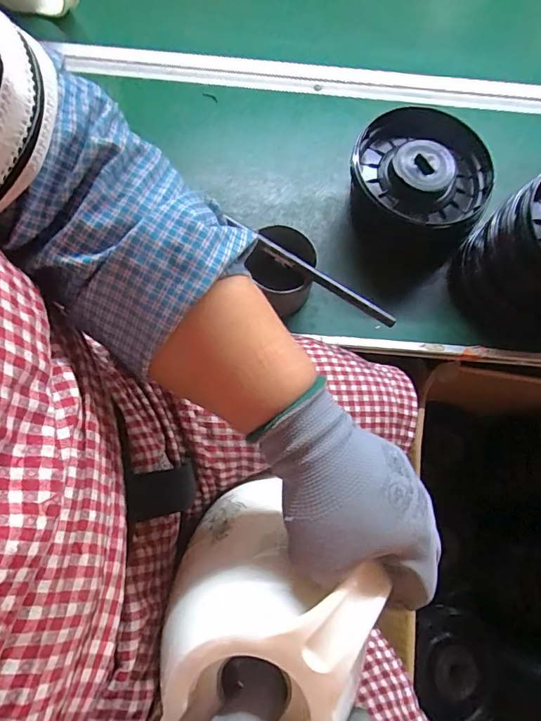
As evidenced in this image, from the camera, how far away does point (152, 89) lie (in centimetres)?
53.5

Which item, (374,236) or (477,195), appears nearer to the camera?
(477,195)

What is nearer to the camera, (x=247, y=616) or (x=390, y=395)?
(x=247, y=616)

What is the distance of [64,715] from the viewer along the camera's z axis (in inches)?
7.99

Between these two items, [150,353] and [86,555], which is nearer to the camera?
[86,555]

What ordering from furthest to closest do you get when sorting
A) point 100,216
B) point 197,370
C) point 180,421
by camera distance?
point 180,421
point 197,370
point 100,216

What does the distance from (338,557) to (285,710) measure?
0.311 feet

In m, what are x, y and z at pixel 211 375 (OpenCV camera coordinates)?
(-0.033, 0.008, 0.245)

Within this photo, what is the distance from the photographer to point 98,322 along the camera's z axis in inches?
9.55

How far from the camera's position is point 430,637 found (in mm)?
575

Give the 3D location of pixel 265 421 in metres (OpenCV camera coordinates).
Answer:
(-0.003, 0.032, 0.238)

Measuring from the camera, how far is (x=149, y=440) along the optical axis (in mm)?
329

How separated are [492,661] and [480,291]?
1.521 feet

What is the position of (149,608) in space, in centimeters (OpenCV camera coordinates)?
(-7.6, 15.4, 27.8)

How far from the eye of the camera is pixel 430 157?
17.23 inches

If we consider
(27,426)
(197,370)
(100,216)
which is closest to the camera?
(27,426)

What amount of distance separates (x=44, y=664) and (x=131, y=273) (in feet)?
0.577

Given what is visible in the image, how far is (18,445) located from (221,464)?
0.197 meters

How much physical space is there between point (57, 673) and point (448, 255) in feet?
1.546

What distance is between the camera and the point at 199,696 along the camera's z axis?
0.246m

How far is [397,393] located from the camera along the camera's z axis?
1.387ft

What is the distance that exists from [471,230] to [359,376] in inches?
7.91

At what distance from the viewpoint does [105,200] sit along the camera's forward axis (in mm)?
225
